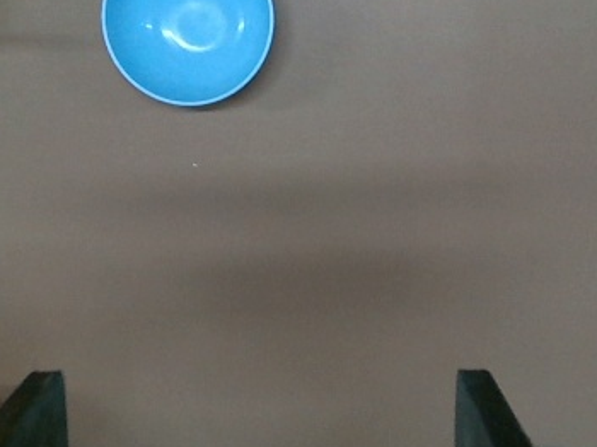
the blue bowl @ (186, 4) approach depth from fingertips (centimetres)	39.5
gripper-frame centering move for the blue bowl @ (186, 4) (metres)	left: 0.087, up: 0.136
